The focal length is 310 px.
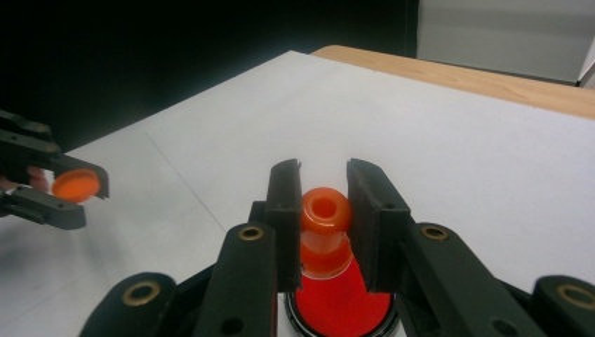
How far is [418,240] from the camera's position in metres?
0.068

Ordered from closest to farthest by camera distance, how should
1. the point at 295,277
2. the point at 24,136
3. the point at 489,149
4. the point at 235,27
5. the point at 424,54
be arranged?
the point at 295,277, the point at 24,136, the point at 489,149, the point at 235,27, the point at 424,54

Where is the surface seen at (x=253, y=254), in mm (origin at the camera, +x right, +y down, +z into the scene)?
(-9, 18, 63)

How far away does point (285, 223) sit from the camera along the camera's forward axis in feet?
0.248

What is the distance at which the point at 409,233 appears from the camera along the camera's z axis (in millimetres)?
72

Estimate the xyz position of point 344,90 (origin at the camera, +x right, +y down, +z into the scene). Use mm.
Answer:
(62, -102, 401)

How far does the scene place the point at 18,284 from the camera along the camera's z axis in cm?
24.9

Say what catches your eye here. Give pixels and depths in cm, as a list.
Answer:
- small orange-red bottle (324, 211): 9.5 cm
- cap (76, 184): 20.3 cm

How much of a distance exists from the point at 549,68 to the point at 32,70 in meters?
1.724

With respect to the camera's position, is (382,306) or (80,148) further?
(80,148)

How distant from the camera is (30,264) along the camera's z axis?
0.264 meters

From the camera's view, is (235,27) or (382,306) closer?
(382,306)

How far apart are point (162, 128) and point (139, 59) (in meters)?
0.158

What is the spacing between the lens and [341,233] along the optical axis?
0.094 m

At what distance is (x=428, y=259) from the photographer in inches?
2.42

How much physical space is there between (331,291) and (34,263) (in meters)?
0.264

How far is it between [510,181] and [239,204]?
22.0cm

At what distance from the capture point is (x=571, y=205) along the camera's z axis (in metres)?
0.207
